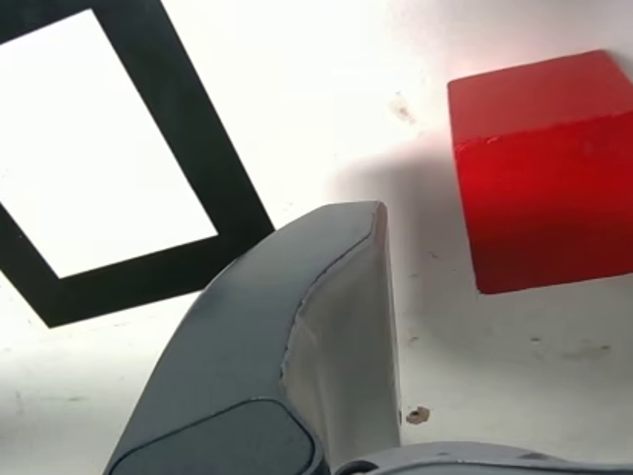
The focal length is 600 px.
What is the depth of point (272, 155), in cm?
16.9
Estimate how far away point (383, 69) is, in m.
0.154
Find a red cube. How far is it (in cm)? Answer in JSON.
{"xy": [554, 170], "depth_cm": 12.3}
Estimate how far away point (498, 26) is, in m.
0.146
